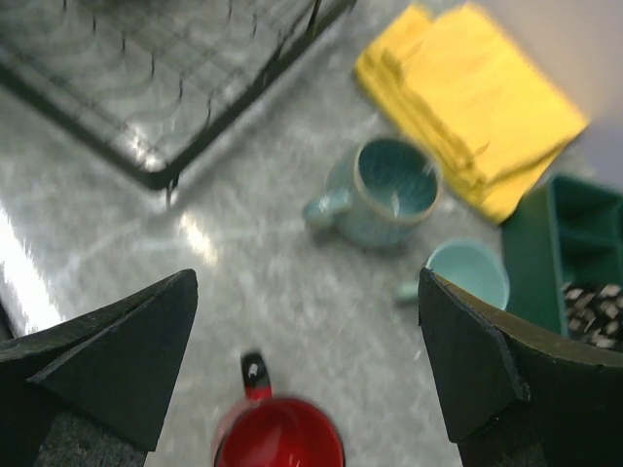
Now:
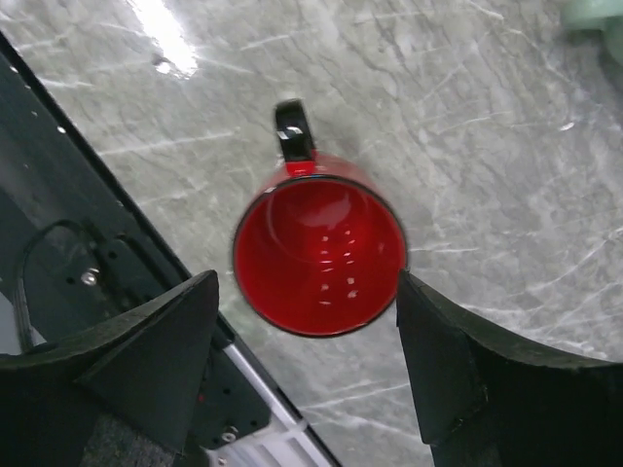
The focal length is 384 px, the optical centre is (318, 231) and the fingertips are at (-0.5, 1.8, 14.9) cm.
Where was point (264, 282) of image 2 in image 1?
out of view
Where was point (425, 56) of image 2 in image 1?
[323, 320]
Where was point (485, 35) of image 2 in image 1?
[355, 306]
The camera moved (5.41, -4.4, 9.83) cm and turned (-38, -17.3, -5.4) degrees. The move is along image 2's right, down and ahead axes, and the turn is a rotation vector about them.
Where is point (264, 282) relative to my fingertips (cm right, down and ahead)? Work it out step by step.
Match in image 1: out of view, so can't triangulate
Depth ~ 21.1 cm
Right of the camera = (x - centre x) * depth / focal length = (264 - 318) * 21.1 / 384 = -3.0 cm
Down from the camera = (y - centre y) * depth / focal length = (282 - 231) * 21.1 / 384 = 2.8 cm
Offset = (right, down, depth) - fingertips = (-3.0, 2.8, 21.1) - (-0.5, 1.8, 14.9) = (-2.5, 1.0, 6.2) cm
Between the fingers? no
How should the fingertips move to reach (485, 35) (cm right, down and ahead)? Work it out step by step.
Match in image 1: (355, 306)
Lens distortion: small, but there's too little parallax to triangulate reliably
Depth ~ 23.2 cm
Right of the camera ~ 10.2 cm
Down from the camera ~ -12.0 cm
Offset = (right, down, depth) - fingertips = (10.2, -12.0, 23.2) - (-0.5, 1.8, 14.9) = (10.7, -13.8, 8.3) cm
Between the fingers? no
